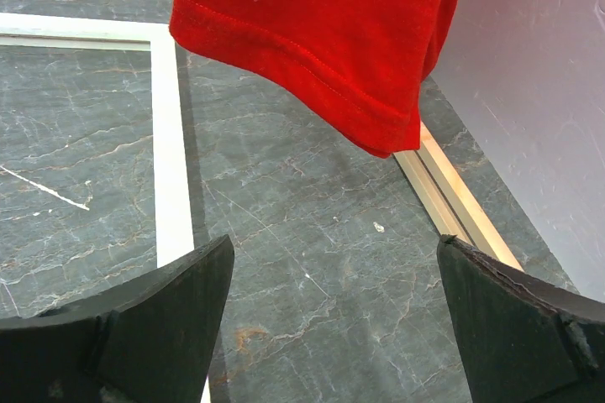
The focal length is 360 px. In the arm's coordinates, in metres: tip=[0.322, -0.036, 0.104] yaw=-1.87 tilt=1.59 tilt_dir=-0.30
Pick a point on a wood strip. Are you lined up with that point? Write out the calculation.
Wood strip: at (482, 231)
Spot straight below the gripper: (300, 328)
Offset right in the picture ≈ 0.117 m
Offset up in the picture ≈ 0.063 m
Picture right, in the arm's axes = (cos(yaw), sin(yaw)) = (cos(-1.87), sin(-1.87)) = (-0.295, -0.956)
Picture up, in the arm's axes = (-sin(yaw), cos(yaw)) = (0.956, -0.295)
Move = offset right * picture right + offset up * picture up = 0.117 * (-0.295, -0.956) + 0.063 * (0.956, -0.295) = (0.026, -0.130) m
Target = tip + move = (0.322, -0.036) + (0.026, -0.130) = (0.348, -0.166) m
Distance to move = sqrt(0.026^2 + (-0.130)^2) = 0.133 m
Lined up (within 0.02 m)? 0.133 >= 0.02, so no
